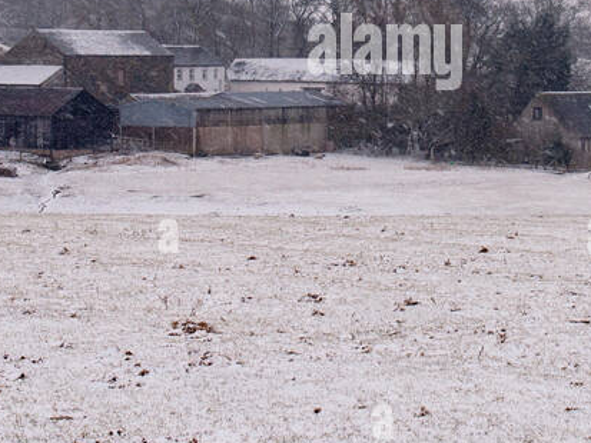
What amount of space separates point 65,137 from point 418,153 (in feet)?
67.7

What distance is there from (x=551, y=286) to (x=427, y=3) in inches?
2156

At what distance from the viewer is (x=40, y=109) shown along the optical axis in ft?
228

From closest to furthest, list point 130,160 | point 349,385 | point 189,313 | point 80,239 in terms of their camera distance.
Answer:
1. point 349,385
2. point 189,313
3. point 80,239
4. point 130,160

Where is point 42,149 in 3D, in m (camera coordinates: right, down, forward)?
(-13.99, -4.08, 68.87)

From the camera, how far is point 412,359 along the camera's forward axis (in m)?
18.1

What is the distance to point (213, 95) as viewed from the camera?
7781cm

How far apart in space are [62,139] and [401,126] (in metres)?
20.1

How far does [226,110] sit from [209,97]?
308 centimetres

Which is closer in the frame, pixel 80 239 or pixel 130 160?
pixel 80 239

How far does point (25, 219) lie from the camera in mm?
40161

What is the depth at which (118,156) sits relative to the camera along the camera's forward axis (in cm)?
6669

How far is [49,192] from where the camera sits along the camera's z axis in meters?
52.3

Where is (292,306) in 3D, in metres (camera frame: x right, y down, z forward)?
(-0.03, 1.54, 22.60)

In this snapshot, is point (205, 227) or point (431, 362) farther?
point (205, 227)

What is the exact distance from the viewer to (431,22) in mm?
75600

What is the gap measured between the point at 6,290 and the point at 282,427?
11596mm

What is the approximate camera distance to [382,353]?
60.8 ft

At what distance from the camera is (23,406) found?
51.5 feet

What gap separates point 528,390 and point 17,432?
255 inches

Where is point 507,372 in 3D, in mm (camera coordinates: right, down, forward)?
(3003, 2125, 17302)

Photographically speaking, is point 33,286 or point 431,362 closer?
point 431,362

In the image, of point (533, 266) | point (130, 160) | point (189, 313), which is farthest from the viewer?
point (130, 160)
